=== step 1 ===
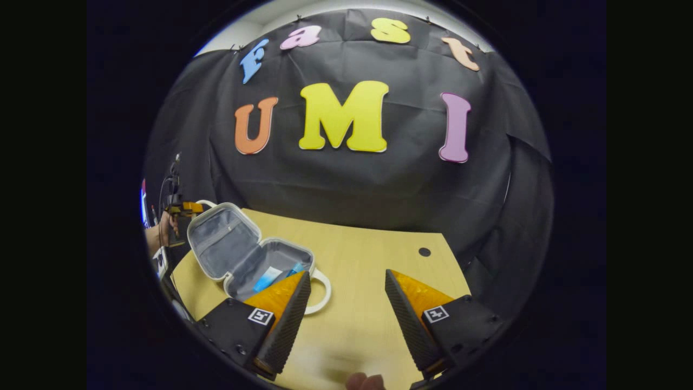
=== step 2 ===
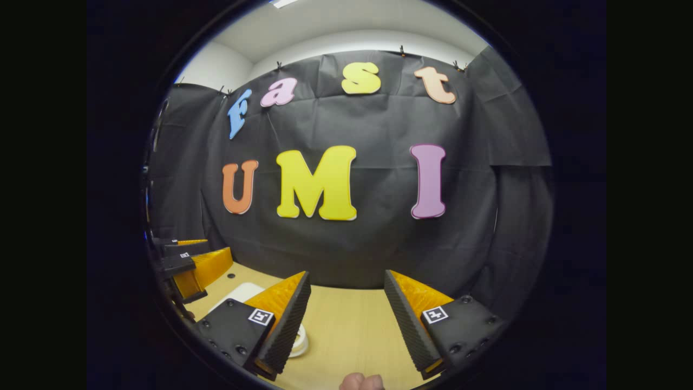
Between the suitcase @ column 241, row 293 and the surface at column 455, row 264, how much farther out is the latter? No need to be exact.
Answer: 5 inches.
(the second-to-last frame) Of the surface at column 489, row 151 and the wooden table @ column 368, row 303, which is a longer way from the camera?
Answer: The surface at column 489, row 151.
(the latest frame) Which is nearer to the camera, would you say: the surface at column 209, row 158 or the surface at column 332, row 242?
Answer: The surface at column 332, row 242.
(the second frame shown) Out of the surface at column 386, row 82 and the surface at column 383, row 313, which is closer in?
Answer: The surface at column 383, row 313.
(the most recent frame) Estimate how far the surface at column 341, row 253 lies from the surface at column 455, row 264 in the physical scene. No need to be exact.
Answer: 23 inches.
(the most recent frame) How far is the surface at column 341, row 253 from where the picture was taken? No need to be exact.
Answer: 26 inches.
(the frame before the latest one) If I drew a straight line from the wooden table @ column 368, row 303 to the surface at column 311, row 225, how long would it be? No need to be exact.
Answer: 19 inches.
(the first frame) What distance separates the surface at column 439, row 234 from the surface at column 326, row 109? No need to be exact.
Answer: 32 inches.
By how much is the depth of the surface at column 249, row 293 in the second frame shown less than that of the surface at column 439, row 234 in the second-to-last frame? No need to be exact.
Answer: 7 inches.
